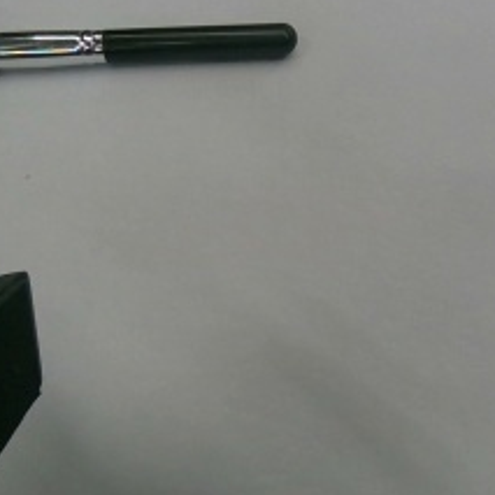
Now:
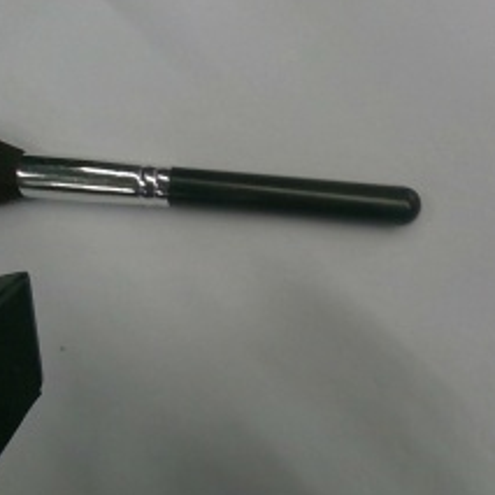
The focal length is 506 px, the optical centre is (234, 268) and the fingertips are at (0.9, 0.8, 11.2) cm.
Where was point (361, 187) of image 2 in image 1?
[249, 25]
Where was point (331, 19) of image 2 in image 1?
out of view
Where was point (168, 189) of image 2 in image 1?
[104, 45]
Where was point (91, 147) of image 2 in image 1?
[37, 19]
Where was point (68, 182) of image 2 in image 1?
[24, 49]
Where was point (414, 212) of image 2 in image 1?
[293, 43]
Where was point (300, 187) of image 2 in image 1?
[204, 29]
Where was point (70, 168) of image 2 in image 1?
[24, 38]
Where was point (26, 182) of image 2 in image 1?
out of view
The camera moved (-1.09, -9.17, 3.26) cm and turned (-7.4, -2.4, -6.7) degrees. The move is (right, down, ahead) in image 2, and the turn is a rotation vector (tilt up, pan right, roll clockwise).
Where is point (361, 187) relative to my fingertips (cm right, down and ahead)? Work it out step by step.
Match in image 1: (249, 25)
Lens distortion: small
Without the rotation = (249, 25) rotated by (7.4, 2.4, 6.7) degrees = (307, -57)
Shift in y = -57 - 187 = -244 px
Pixels from centre = -57 - 268 = -325 px
Depth = (focal length * move down - pixels from centre * move ahead) / shift = (506 * (-9.17) - (-325) * 3.26) / (-244) = (-4640.02 - (-1059.5)) / (-244) = -3580.52 / (-244) = 14.7 cm
Right of the camera = (x - centre x) * depth / focal length = (361 - 234) * 14.7 / 506 = 3.7 cm
Down from the camera = (y - centre y) * depth / focal length = (187 - 268) * 14.7 / 506 = -2.4 cm
Offset = (right, down, depth) - fingertips = (3.7, -2.4, 14.7) - (0.9, 0.8, 11.2) = (2.8, -3.2, 3.5) cm
If I closed now, would that point be between the fingertips? no
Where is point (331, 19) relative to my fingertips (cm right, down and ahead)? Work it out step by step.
Match in image 1: out of view, so can't triangulate
Depth: about 16.5 cm
Right of the camera = (x - centre x) * depth / focal length = (331 - 234) * 16.5 / 506 = 3.2 cm
Down from the camera = (y - centre y) * depth / focal length = (19 - 268) * 16.5 / 506 = -8.1 cm
Offset = (right, down, depth) - fingertips = (3.2, -8.1, 16.5) - (0.9, 0.8, 11.2) = (2.3, -8.9, 5.3) cm
If I closed now, would that point be between the fingertips? no
